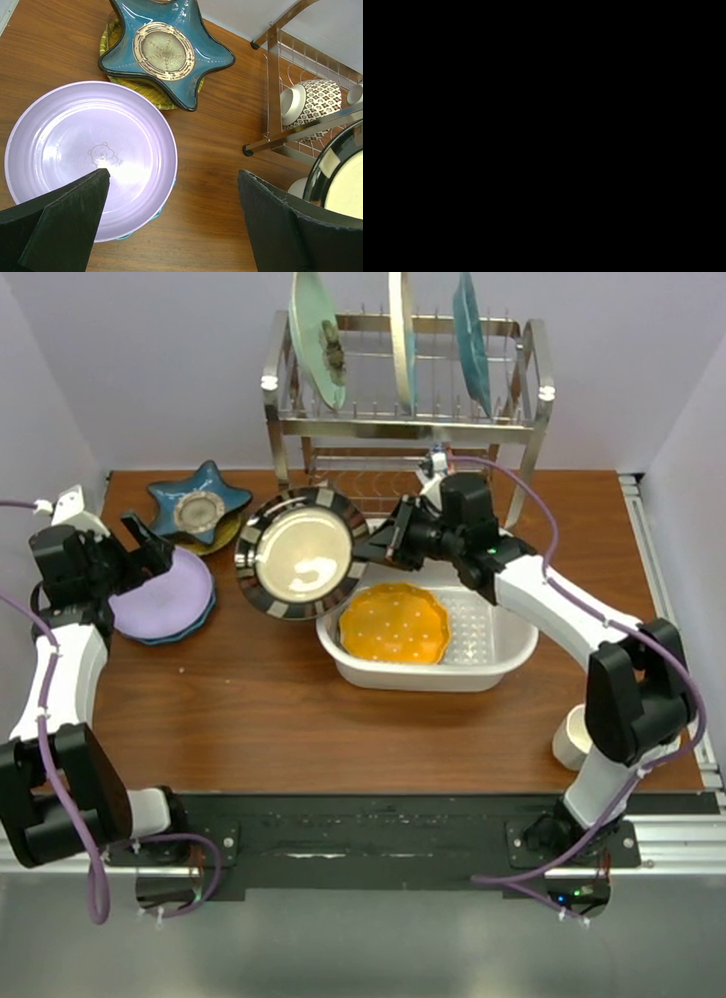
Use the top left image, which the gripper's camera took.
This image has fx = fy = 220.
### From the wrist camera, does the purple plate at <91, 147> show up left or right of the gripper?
left

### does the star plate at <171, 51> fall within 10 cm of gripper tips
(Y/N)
N

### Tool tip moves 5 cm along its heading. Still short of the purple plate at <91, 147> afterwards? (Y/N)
Y

